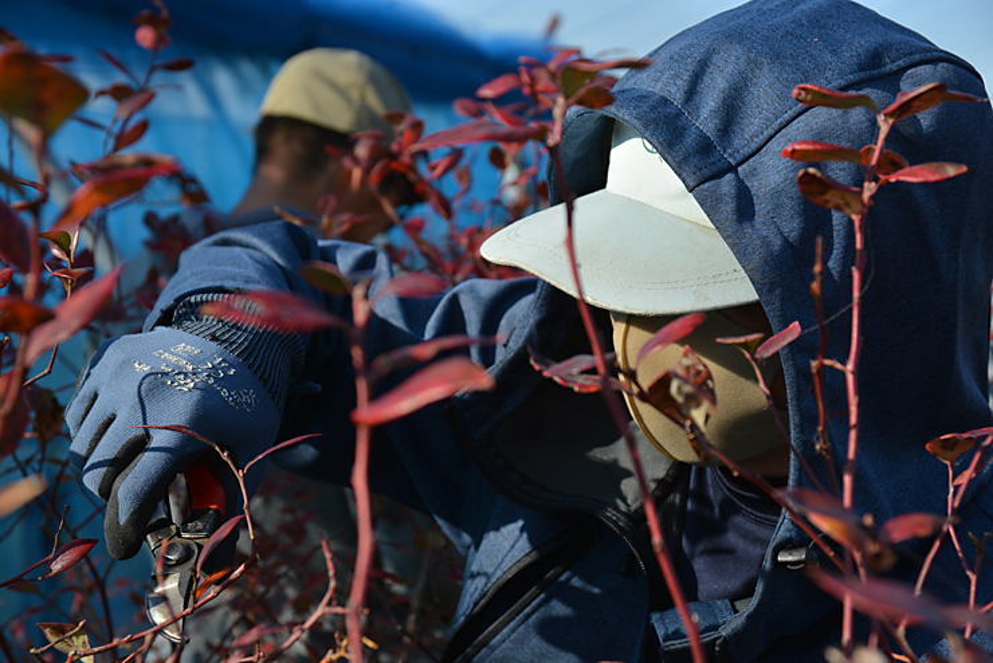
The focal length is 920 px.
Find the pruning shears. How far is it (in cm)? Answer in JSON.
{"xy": [181, 549], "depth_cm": 52.5}
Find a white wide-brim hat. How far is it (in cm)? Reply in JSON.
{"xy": [630, 240], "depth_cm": 60.2}
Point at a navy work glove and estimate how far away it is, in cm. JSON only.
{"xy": [163, 400], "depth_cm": 54.9}
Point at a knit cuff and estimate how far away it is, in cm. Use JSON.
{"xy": [246, 344], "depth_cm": 62.7}
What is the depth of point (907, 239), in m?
0.58
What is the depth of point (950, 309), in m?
0.61
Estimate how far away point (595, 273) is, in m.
0.59
